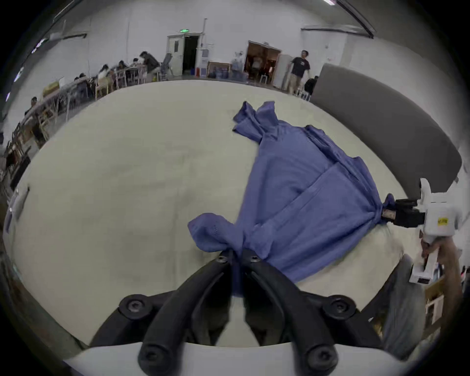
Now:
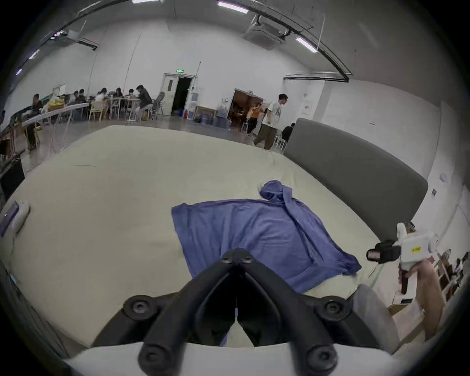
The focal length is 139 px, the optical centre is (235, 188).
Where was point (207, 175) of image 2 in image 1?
[226, 109]
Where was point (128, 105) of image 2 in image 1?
[135, 74]
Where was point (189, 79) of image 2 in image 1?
[196, 37]
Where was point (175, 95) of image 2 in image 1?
[184, 54]
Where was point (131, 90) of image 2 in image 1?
[135, 59]
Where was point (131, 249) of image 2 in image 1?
[117, 196]
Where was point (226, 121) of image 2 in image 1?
[242, 74]
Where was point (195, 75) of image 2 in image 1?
[202, 32]
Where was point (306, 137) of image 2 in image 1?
[335, 83]
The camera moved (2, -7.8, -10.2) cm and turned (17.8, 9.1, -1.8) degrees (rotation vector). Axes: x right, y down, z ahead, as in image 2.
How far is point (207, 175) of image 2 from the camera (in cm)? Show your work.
Match in image 1: (226, 109)
Lens distortion: too large to triangulate
Depth by eye ≈ 59.1 cm
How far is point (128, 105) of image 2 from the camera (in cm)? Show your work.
Match in image 1: (135, 74)
Lens distortion: too large to triangulate
Depth by eye ≈ 343.6 cm
